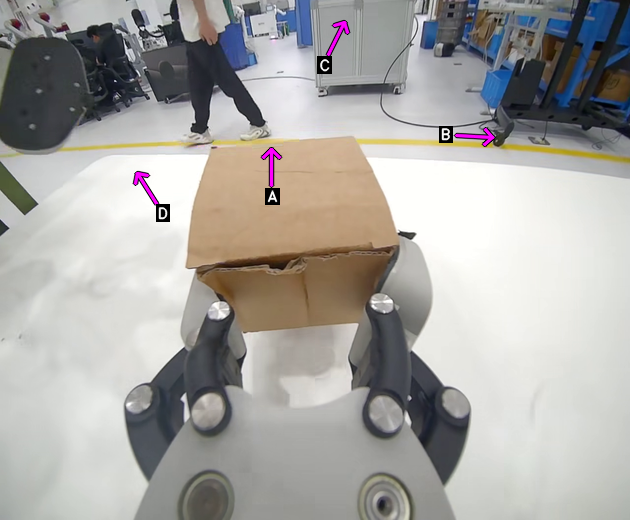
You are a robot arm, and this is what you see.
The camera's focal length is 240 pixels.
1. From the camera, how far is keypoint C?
The depth is 221.5 centimetres.
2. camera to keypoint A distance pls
12.6 centimetres from the camera.
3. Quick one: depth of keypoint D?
Maybe 40.5 centimetres.
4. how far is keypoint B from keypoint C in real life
It's about 182.1 centimetres.
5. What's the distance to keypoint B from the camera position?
Approximately 168.5 centimetres.
